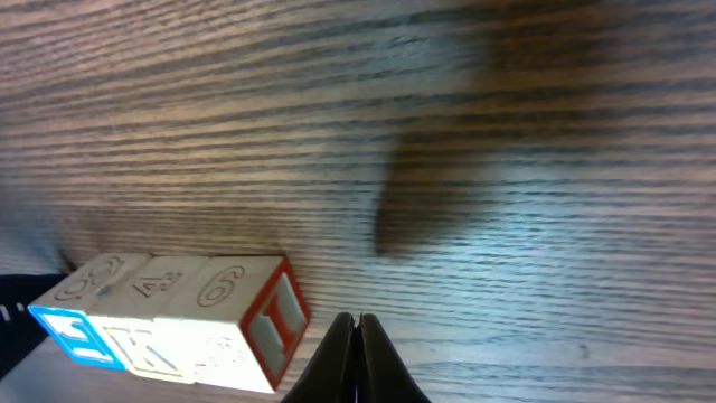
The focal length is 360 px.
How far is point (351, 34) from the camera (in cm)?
7.8
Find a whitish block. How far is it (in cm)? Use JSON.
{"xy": [123, 315], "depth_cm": 11.0}
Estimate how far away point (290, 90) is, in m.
0.089
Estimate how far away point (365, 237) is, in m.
0.105
